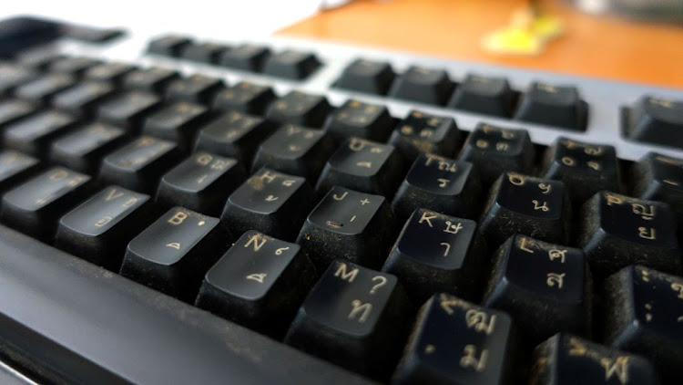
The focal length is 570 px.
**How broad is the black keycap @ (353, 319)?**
18mm

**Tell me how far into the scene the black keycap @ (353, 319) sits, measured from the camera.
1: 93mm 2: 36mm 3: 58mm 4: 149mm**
1: 93mm

